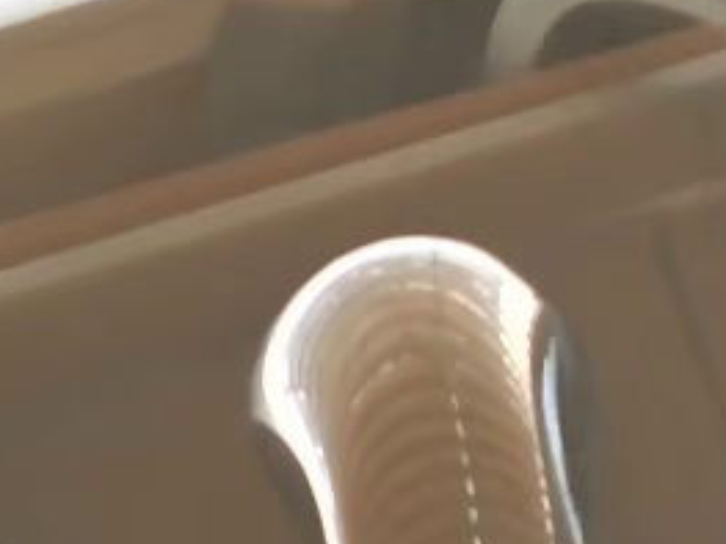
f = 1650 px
Operator: Along the viewing direction, how far away is the point at (122, 509)?
A: 46 cm
B: 20 cm
C: 30 cm
Robot: C
Operator: depth of the point at (677, 490)
A: 29 cm
B: 19 cm
C: 45 cm
D: 12 cm
Robot: A
Operator: Please compute the straight-line distance between the point at (324, 23) and the point at (17, 158).
A: 46 cm
B: 10 cm
C: 21 cm
Robot: B
Operator: the depth at the point at (324, 23)?
A: 11 cm
B: 5 cm
C: 48 cm
D: 23 cm
Robot: C
Operator: I want the depth gap: how far behind the point at (100, 531) is the point at (45, 164)?
A: 11 cm
B: 19 cm
C: 6 cm
Robot: B
Operator: How far do you reckon the point at (178, 98) is from the point at (677, 490)?
A: 50 cm
B: 17 cm
C: 35 cm
D: 24 cm
Robot: D
